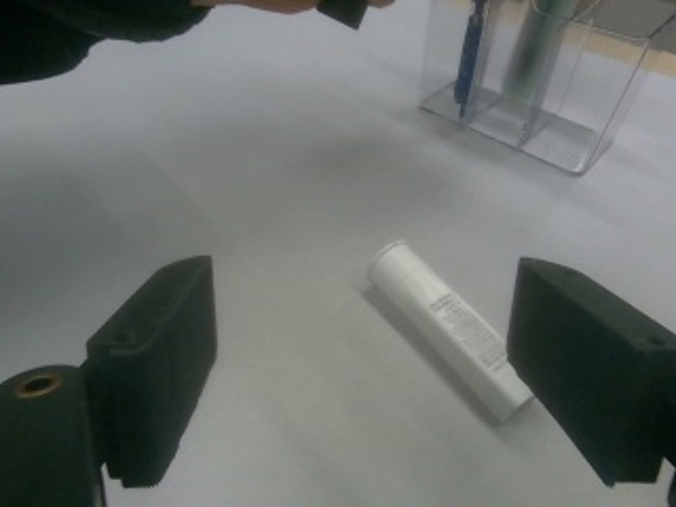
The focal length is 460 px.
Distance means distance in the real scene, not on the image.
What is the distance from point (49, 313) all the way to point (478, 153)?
0.270 m

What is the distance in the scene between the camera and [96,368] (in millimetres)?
64

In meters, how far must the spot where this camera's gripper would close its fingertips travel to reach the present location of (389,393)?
0.101

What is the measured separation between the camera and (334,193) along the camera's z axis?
28.3cm

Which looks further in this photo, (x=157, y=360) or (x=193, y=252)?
(x=193, y=252)

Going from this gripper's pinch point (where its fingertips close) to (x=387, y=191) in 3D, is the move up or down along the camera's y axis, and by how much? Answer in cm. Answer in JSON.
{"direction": "up", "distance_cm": 4.5}

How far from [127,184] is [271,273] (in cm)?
12.3

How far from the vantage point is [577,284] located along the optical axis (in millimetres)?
87

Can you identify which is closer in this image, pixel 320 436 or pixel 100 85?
pixel 320 436

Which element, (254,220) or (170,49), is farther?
(170,49)

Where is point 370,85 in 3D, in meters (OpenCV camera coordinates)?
(0.026, -0.135, 0.368)

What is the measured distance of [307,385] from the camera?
0.651 ft

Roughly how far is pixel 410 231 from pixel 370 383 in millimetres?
96

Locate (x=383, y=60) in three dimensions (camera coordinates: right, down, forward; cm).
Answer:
(3.9, -16.7, 39.7)

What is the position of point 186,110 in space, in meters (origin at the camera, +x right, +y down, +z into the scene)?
(-0.115, -0.109, 0.344)

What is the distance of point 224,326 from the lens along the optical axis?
8.59 inches

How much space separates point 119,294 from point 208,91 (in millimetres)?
200

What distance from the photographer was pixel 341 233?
26.0cm

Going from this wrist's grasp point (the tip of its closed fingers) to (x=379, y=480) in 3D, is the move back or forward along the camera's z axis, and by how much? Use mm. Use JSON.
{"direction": "forward", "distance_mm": 61}

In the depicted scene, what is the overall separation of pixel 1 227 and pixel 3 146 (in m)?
0.088

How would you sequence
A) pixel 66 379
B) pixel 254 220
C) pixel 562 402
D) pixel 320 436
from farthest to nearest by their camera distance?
pixel 254 220 → pixel 320 436 → pixel 562 402 → pixel 66 379

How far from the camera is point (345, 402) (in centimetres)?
19.4

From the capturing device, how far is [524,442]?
0.601 ft

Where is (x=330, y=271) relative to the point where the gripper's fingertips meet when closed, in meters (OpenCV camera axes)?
(-0.009, 0.003, 0.128)

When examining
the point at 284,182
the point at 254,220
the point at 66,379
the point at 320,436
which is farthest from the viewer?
the point at 284,182

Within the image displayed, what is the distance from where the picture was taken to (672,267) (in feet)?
0.800

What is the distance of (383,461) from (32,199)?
10.15 inches
